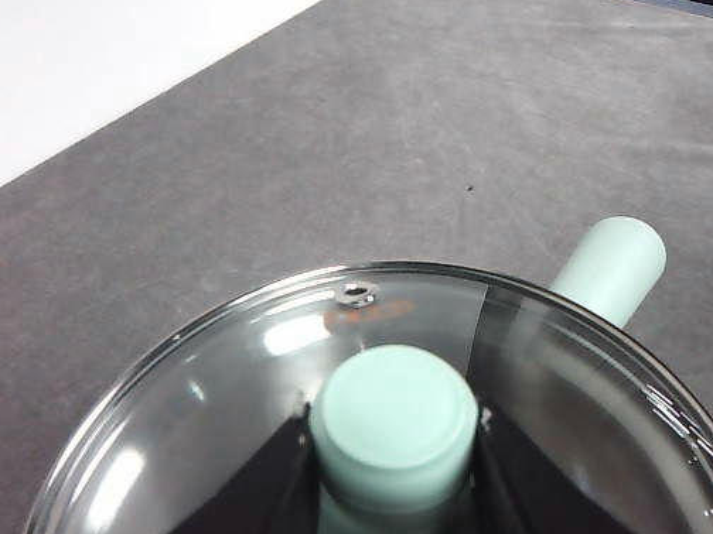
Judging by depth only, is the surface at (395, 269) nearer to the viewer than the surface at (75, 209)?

yep

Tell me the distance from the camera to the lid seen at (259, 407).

roughly 188 millimetres

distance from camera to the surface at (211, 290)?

roughly 392 millimetres

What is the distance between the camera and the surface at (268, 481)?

roughly 91 millimetres

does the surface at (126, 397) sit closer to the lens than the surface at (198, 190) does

yep

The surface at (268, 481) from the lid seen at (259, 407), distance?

roughly 98 millimetres

